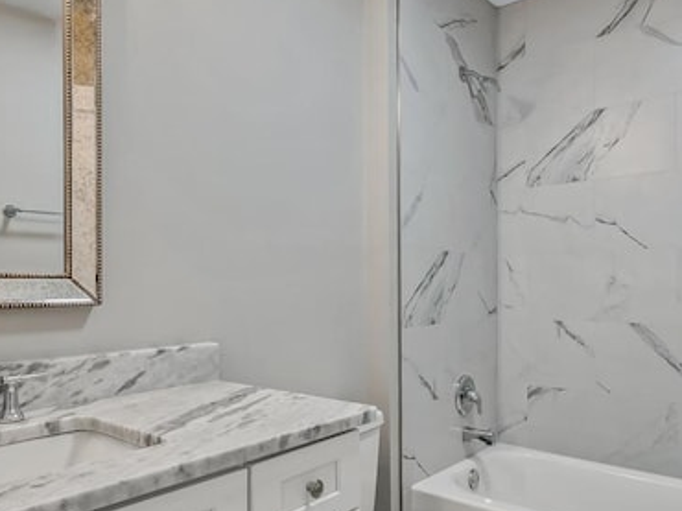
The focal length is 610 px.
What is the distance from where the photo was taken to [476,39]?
9.08 ft

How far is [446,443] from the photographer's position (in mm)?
2439

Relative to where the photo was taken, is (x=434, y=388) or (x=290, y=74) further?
(x=434, y=388)

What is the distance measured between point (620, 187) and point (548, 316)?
0.62 metres

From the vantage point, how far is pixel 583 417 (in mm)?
2629

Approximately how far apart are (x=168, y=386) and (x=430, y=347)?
1197 mm

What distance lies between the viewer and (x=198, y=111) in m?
1.62

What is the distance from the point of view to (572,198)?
106 inches

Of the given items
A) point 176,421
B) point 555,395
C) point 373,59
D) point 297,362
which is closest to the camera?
point 176,421

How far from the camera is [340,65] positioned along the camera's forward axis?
2.13 m

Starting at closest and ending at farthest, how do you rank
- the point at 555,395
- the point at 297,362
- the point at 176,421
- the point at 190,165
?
1. the point at 176,421
2. the point at 190,165
3. the point at 297,362
4. the point at 555,395

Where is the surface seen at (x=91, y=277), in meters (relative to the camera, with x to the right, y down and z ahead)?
(-0.56, 0.05, 1.34)

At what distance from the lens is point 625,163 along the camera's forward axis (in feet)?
8.44

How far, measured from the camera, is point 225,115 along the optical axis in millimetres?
1693

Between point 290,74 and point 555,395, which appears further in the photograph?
point 555,395

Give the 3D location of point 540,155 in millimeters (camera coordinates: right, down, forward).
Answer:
(881, -441, 2793)

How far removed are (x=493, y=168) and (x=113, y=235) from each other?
77.1 inches

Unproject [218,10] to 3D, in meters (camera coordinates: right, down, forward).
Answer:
(-0.34, -0.68, 1.69)

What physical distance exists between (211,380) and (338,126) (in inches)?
39.3

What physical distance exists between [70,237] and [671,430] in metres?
2.29

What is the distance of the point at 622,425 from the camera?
2.54m

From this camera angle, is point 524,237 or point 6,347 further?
point 524,237

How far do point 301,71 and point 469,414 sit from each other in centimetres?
155
